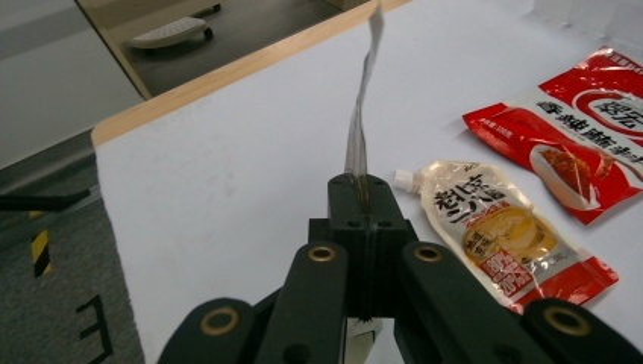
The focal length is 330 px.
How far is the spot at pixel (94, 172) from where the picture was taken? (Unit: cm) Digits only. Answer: 126.1
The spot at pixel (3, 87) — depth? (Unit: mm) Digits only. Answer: 1091
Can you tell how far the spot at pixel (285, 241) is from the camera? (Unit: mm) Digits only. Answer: 303
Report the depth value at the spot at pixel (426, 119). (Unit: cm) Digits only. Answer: 37.7
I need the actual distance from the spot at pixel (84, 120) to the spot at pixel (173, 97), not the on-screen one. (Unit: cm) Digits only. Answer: 107.1
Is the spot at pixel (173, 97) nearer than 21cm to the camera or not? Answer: no
